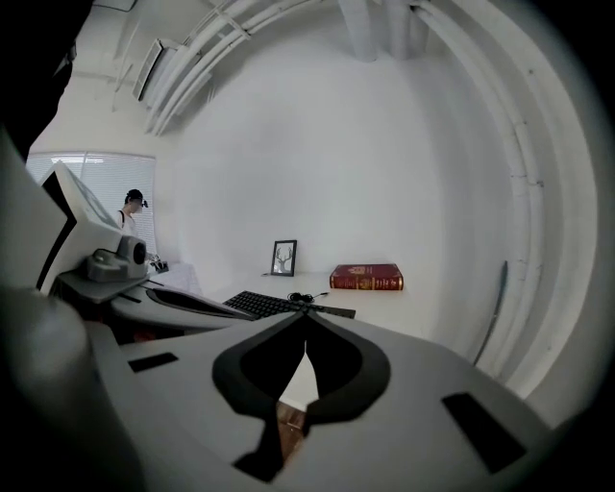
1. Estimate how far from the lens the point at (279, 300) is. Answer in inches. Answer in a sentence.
The picture puts the point at (279, 300) at a depth of 17.9 inches.
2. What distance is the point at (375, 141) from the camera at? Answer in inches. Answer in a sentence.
The camera is separated from the point at (375, 141) by 22.4 inches.
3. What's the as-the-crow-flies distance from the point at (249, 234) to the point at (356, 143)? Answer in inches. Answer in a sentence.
distance from the point at (249, 234) to the point at (356, 143) is roughly 33.3 inches
